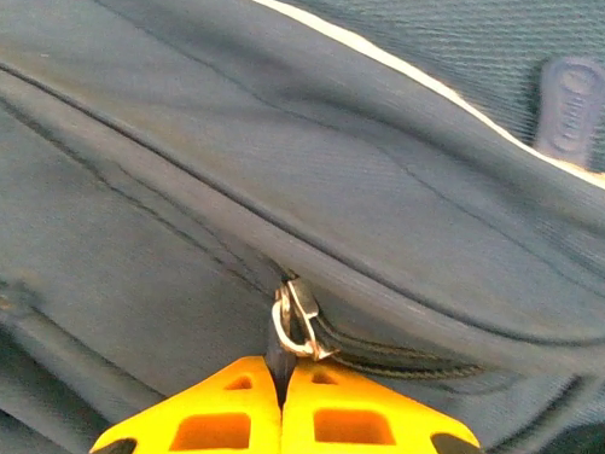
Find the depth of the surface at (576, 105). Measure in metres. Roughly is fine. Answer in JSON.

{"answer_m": 0.08}

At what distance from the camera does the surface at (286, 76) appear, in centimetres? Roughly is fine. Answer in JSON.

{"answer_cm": 8}

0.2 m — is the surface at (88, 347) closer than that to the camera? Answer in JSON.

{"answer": true}

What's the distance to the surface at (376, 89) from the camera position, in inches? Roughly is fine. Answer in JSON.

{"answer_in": 3}

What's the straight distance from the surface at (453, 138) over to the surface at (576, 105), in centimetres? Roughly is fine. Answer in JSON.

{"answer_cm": 2}

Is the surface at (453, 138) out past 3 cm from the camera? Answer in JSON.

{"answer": true}

